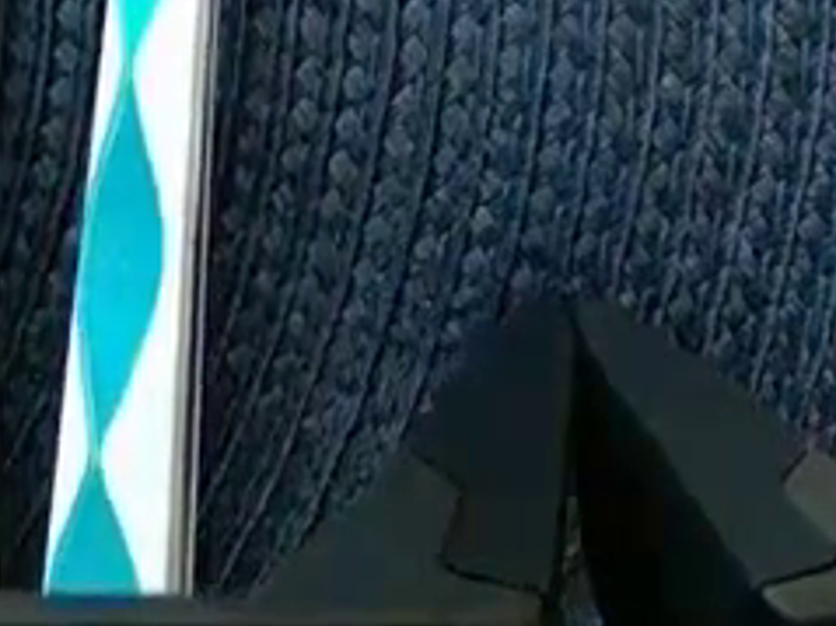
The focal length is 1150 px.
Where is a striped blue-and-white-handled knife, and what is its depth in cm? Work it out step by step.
Location: (120, 540)
Edges: (101, 67), (212, 73)
Apparent span = sqrt((212 - 101)^2 + (73 - 67)^2) = 111 px
Actual span ≈ 1.1 cm
Depth = focal length * actual span / apparent span = 1150 * 1.1 / 111 = 11.4 cm
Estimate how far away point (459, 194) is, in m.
0.106
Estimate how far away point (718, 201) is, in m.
0.103
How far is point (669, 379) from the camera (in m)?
0.087
